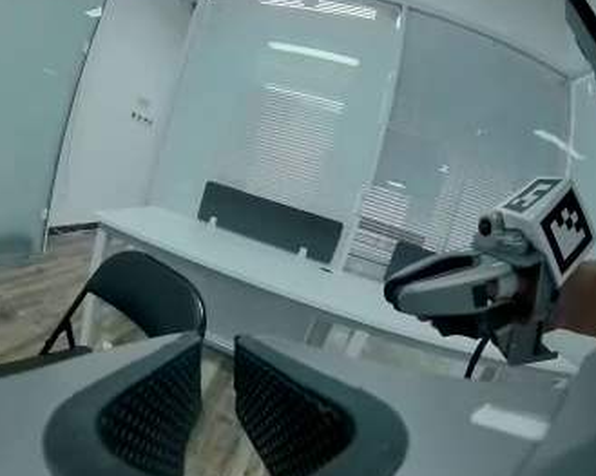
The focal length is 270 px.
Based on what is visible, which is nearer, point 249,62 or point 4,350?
point 4,350

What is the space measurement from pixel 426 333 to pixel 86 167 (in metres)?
3.006

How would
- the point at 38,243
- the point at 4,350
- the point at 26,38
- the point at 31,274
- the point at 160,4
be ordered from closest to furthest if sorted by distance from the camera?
the point at 4,350 < the point at 26,38 < the point at 31,274 < the point at 38,243 < the point at 160,4

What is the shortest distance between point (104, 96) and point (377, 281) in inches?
114.41

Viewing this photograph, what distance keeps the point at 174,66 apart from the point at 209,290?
3.226m

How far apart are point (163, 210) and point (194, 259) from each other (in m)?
0.691

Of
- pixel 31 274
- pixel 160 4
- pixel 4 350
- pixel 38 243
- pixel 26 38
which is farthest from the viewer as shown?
pixel 160 4

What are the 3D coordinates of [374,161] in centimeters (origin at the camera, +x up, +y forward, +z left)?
(40.5, 150.4, -42.7)

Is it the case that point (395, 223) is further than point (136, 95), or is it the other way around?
point (136, 95)

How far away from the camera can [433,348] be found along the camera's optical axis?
102.3cm

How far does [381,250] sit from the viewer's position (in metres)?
1.568

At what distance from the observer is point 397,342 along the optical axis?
1.031 meters

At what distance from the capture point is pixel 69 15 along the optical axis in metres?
1.098

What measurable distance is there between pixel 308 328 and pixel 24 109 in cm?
237.6

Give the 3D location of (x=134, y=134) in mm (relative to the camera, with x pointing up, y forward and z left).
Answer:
(1245, 2723, 1914)

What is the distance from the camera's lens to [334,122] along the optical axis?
57.95 inches

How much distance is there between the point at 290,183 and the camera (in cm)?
151.8

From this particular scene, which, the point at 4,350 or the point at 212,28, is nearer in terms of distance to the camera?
the point at 4,350

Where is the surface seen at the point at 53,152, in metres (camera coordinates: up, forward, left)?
(0.629, 1.461, 1.825)

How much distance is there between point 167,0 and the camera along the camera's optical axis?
7.690 feet

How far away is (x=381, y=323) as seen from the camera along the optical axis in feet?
3.336

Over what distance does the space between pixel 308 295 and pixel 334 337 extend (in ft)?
2.223

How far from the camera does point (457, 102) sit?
1.460 metres
